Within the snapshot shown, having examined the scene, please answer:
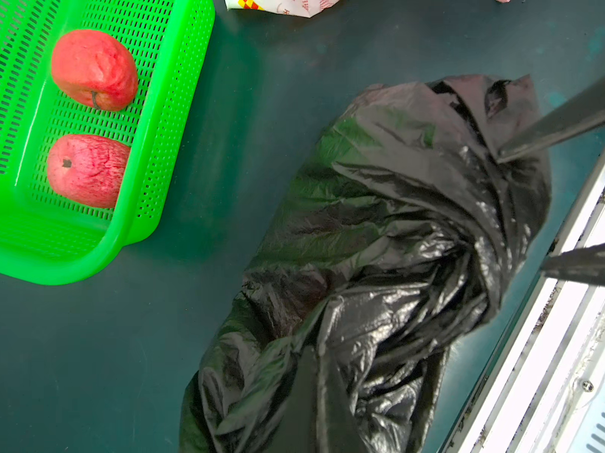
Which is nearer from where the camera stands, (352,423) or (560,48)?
(352,423)

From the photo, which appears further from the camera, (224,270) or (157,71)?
(224,270)

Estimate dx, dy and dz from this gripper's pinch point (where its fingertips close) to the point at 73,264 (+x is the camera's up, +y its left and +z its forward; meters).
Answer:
(0.019, 0.199, 0.131)

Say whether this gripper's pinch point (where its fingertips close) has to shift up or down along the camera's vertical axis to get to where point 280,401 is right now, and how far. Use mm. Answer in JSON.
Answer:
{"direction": "down", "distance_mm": 19}

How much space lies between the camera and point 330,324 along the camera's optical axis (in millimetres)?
105

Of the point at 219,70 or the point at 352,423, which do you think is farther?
the point at 219,70

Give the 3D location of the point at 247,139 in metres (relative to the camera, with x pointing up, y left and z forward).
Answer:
(0.099, 0.065, 0.311)

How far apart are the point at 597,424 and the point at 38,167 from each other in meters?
0.69

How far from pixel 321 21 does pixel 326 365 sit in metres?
0.36

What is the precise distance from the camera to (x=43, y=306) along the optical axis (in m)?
0.33

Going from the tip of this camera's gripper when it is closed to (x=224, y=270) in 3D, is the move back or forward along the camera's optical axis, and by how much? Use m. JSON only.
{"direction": "forward", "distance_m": 0.209}

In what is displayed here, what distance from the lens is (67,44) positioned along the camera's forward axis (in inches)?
10.25

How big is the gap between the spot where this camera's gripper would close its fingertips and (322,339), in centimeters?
1.0

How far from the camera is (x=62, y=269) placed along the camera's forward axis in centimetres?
22.8

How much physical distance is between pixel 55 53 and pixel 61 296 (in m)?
0.25

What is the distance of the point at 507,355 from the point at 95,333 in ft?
1.54

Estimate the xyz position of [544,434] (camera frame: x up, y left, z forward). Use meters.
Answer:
(-0.203, -0.253, 0.252)

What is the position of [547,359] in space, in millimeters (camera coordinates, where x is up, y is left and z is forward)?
(-134, -262, 257)

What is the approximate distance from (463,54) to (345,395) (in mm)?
366

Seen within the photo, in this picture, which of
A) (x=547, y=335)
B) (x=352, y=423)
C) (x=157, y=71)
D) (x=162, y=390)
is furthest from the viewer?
(x=162, y=390)

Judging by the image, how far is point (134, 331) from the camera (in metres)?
0.32

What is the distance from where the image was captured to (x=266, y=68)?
31.4 cm

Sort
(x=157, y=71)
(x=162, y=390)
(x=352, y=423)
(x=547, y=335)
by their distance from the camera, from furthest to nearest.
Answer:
(x=162, y=390) → (x=547, y=335) → (x=157, y=71) → (x=352, y=423)

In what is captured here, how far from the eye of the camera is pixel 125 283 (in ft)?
1.05

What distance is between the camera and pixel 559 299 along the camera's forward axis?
25.9 cm

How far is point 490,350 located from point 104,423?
442mm

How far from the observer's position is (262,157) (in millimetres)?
308
